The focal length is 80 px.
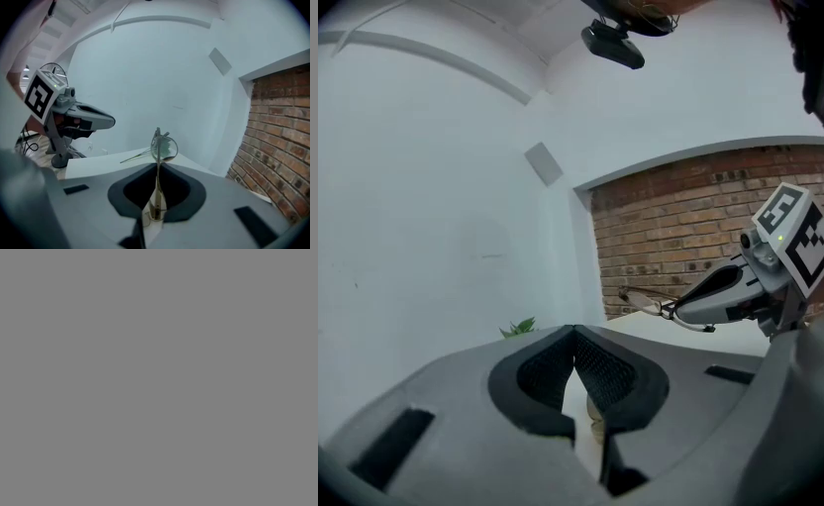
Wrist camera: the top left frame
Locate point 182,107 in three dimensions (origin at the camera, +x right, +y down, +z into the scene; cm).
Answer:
(23.2, -14.7, 62.8)

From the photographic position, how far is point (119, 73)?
2.239 feet

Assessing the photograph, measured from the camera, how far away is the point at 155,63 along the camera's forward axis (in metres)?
0.606

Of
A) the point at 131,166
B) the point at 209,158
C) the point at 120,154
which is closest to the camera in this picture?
the point at 131,166

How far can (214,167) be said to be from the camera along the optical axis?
506 millimetres

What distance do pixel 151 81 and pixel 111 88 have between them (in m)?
0.427

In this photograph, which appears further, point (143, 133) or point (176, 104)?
point (143, 133)

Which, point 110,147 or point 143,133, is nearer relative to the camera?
point 143,133

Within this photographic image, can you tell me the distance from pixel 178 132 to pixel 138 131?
1.219ft

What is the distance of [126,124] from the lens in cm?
75.1

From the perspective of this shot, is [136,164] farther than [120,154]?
No

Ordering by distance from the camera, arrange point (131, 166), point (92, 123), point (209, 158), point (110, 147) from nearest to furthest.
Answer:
point (92, 123) → point (131, 166) → point (209, 158) → point (110, 147)

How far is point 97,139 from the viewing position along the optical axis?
34.30 inches

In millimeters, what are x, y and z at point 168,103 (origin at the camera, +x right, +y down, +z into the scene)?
(119, -184, 645)

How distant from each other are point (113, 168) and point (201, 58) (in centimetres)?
102.3

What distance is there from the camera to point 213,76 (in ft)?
1.737

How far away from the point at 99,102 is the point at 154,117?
0.665m

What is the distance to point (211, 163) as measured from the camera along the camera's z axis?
1.673ft

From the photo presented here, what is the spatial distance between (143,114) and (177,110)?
0.305 metres

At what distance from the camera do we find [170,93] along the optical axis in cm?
63.0

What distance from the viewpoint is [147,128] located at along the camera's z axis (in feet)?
2.349

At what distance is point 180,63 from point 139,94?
0.464 meters

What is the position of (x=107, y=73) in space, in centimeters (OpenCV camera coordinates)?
(-52.8, -56.6, 70.7)
